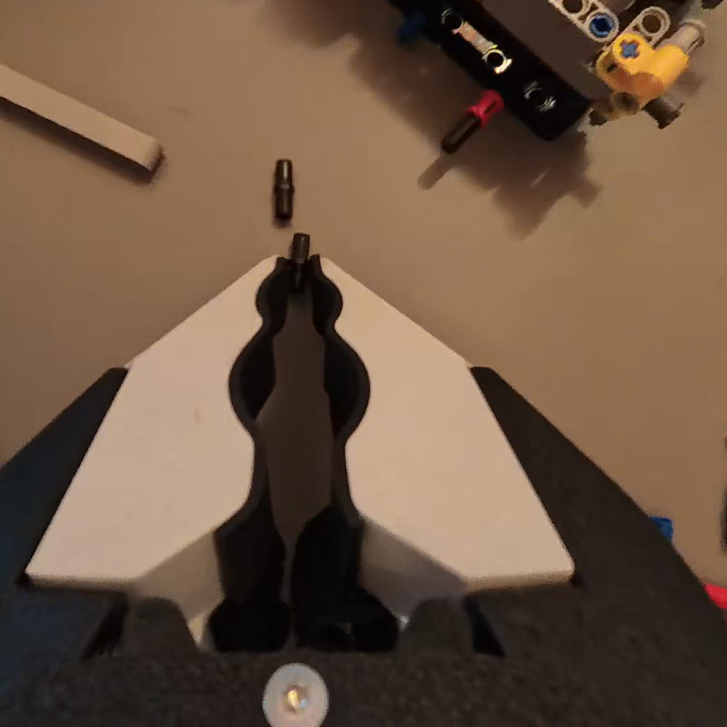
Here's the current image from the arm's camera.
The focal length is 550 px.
which is deeper point column 76, row 524 or point column 653, row 494 Answer: point column 653, row 494
what is distance of point column 642, row 324 to the camera
(in mm) Digits only. Answer: 164
How far back from the lens is point column 715, row 306? (in mm) Digits only. Answer: 166
